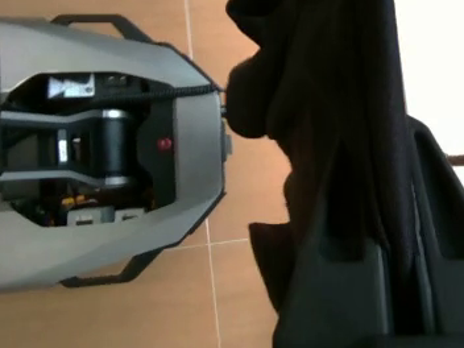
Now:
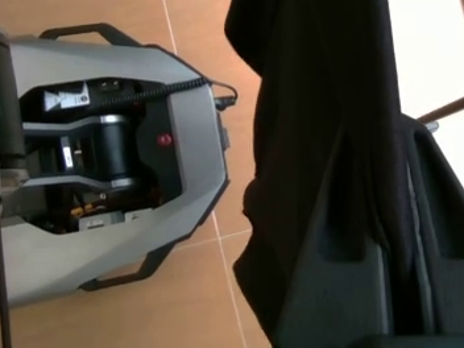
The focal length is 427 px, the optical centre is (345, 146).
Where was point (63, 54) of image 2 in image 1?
[74, 43]
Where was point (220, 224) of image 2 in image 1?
[212, 233]
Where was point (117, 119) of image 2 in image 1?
[121, 115]
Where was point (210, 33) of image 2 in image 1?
[227, 35]
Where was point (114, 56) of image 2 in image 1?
[124, 50]
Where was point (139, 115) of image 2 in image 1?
[143, 113]
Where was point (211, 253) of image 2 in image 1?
[200, 260]
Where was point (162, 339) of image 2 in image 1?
[139, 338]
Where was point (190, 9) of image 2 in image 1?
[211, 7]
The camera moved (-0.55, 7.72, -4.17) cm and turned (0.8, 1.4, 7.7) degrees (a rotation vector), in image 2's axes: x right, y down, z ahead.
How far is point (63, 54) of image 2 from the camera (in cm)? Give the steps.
In image 1: (74, 43)
Lens distortion: small
Corrected for the turn = (74, 43) rotated by (-0.8, -1.4, -7.7) degrees = (49, 86)
Shift in y = 86 - 54 = 32 px
Pixels from centre = 86 - 146 = -60 px
Depth = (focal length * move down - pixels from centre * move ahead) / shift = (427 * 7.72 - (-60) * (-4.17)) / 32 = (3296.44 - 250.2) / 32 = 3046.24 / 32 = 95.2 cm
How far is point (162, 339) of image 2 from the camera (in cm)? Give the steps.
In image 1: (139, 338)
Lens distortion: small
Corrected for the turn = (139, 338) rotated by (-0.8, -1.4, -7.7) degrees = (153, 375)
Shift in y = 375 - 339 = 36 px
Pixels from centre = 375 - 146 = 229 px
Depth = (focal length * move down - pixels from centre * move ahead) / shift = (427 * 7.72 - 229 * (-4.17)) / 36 = (3296.44 - (-954.93)) / 36 = 4251.37 / 36 = 118.1 cm
